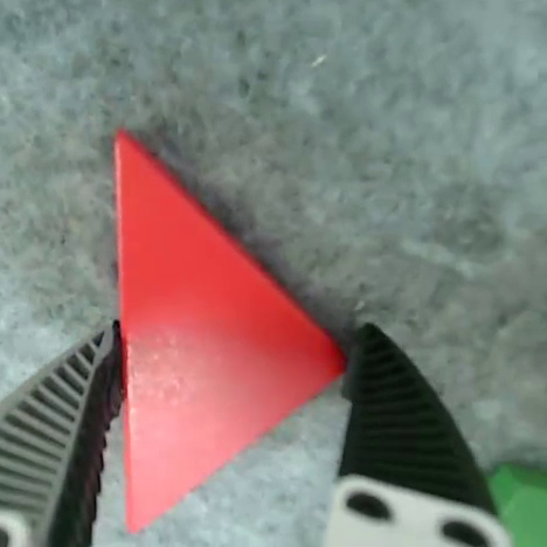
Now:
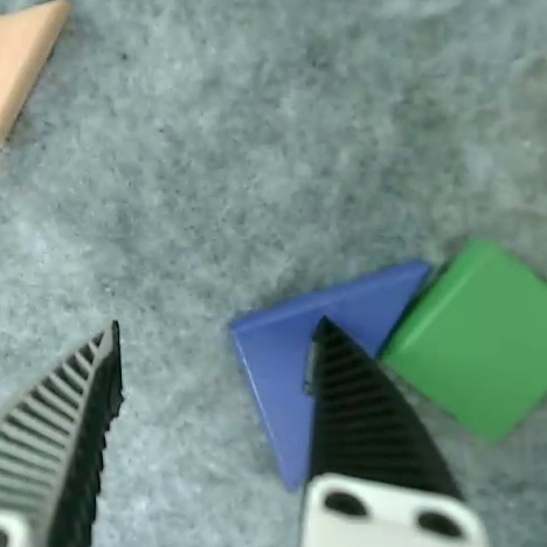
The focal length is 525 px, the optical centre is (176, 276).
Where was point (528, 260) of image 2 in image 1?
out of view
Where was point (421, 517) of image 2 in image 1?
on the gripper
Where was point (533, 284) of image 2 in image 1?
out of view
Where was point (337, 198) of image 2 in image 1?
hidden
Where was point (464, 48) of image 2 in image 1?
[453, 327]
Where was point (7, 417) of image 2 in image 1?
on the gripper
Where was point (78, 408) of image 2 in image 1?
on the gripper
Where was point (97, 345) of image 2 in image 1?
on the gripper
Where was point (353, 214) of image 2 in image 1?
hidden
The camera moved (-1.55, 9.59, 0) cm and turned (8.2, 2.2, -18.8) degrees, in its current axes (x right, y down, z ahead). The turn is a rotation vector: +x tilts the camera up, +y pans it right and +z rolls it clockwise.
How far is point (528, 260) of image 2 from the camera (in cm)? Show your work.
In image 1: out of view, so can't triangulate
Estimated depth ≈ 12.4 cm
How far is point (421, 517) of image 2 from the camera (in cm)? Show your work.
In image 1: it moves with the camera, so can't triangulate
Estimated depth ≈ 7.2 cm
